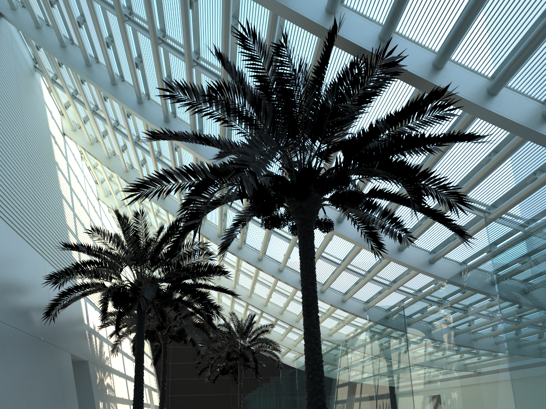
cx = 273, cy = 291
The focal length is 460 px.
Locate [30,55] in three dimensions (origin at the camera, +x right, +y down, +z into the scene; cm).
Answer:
(-864, -840, 1658)

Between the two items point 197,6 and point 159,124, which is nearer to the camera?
point 197,6

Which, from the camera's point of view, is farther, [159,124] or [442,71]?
[159,124]

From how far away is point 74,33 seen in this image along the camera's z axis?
12453mm

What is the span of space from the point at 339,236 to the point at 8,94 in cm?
1002

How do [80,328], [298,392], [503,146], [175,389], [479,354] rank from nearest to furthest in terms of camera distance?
[479,354], [503,146], [298,392], [80,328], [175,389]

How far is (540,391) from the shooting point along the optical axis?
10.4 ft

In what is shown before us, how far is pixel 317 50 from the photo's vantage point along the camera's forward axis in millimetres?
8194

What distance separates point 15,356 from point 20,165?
588 centimetres

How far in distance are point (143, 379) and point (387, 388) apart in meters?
7.51

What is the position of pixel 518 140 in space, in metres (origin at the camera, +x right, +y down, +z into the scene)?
(4.22, -2.58, 8.00)

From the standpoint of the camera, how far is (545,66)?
26.5 metres

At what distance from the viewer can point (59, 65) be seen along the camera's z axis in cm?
1528

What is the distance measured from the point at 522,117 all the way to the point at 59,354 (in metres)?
11.7

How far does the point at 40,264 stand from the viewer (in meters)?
12.4

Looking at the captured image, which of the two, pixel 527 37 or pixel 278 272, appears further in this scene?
pixel 278 272

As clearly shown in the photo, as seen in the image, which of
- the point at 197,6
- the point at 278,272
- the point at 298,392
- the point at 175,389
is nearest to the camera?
the point at 197,6

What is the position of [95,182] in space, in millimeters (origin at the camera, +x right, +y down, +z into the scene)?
(-9761, -5952, 25594)

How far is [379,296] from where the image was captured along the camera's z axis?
1723 cm

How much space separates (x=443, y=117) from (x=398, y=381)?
12.7 feet

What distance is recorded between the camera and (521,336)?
3260mm

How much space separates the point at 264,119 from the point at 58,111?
16.2m

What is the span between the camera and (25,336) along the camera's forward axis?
1018 centimetres
